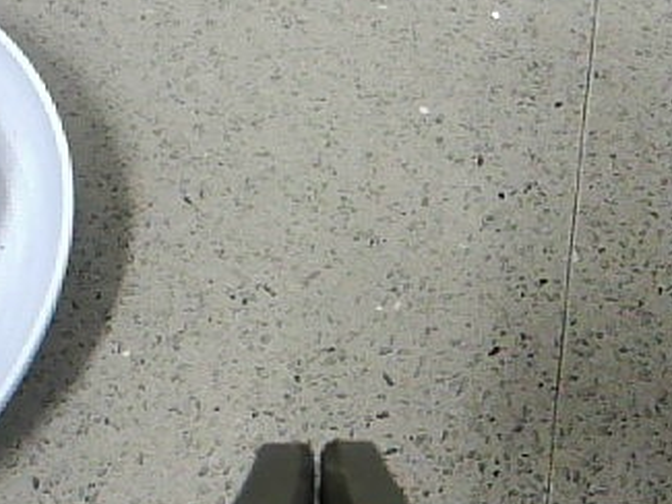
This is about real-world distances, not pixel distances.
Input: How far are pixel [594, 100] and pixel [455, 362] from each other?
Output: ~4.6 in
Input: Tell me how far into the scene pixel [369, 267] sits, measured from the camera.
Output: ~12.5 in
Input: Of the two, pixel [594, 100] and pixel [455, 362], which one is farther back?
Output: Pixel [594, 100]
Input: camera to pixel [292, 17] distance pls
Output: ~14.7 in
